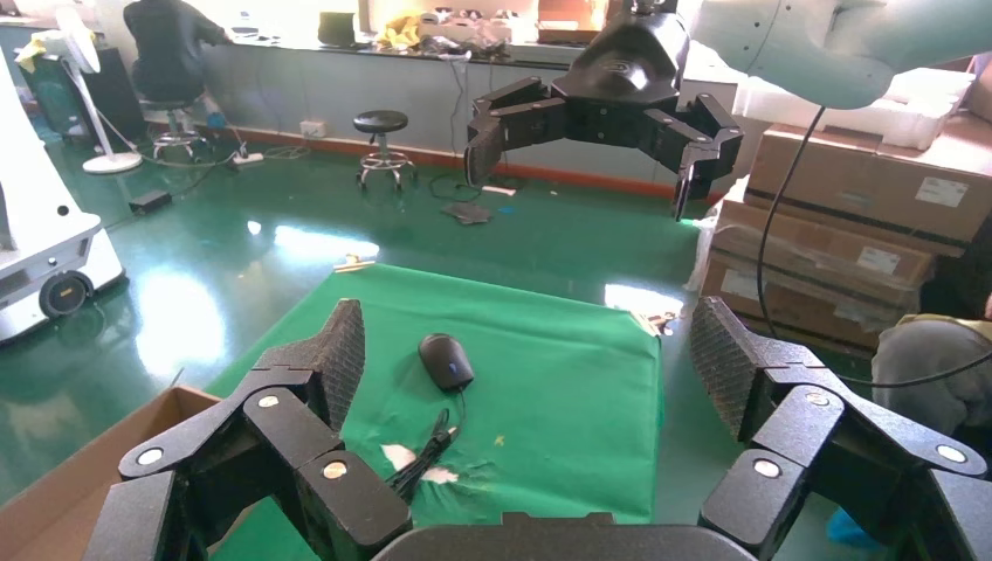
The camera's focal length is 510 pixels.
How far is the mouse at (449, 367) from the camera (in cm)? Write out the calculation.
True size ≈ 8.7 cm
Edges: (431, 335), (462, 390)
Size in the image = √((462 − 431)² + (390 − 335)²) = 63 px
Distance from the camera = focal length × true size ÷ size in the image = 510 × 8.7 ÷ 63 = 70.4 cm
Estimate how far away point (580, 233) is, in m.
2.730
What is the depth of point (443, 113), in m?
3.359
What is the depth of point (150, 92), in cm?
341.2
